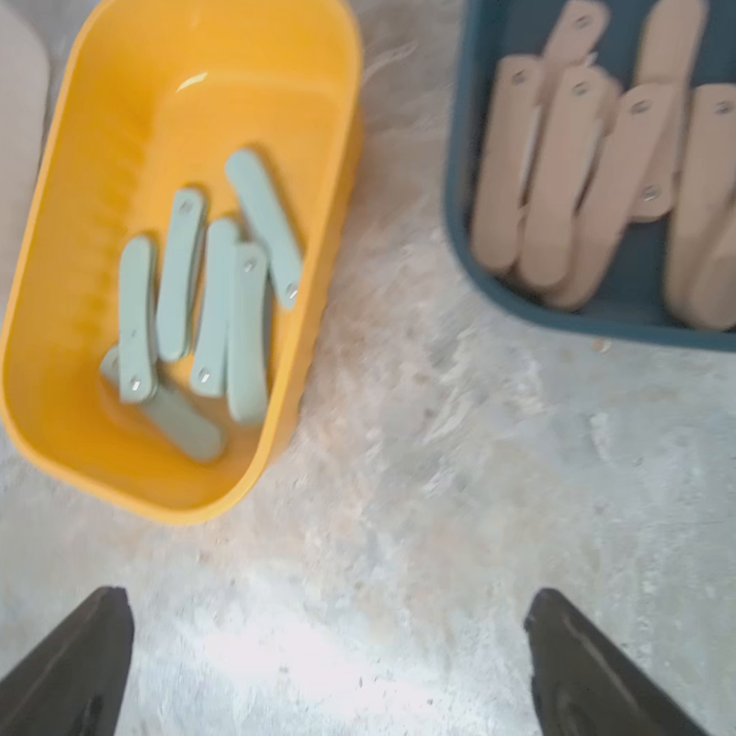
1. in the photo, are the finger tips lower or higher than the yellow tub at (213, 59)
lower
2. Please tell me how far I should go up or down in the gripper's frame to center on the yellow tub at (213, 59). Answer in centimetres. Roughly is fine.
up 10
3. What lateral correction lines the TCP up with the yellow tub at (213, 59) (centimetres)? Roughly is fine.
left 7
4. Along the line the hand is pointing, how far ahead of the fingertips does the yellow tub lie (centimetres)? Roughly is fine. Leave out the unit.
27
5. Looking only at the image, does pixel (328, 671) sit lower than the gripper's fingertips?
yes
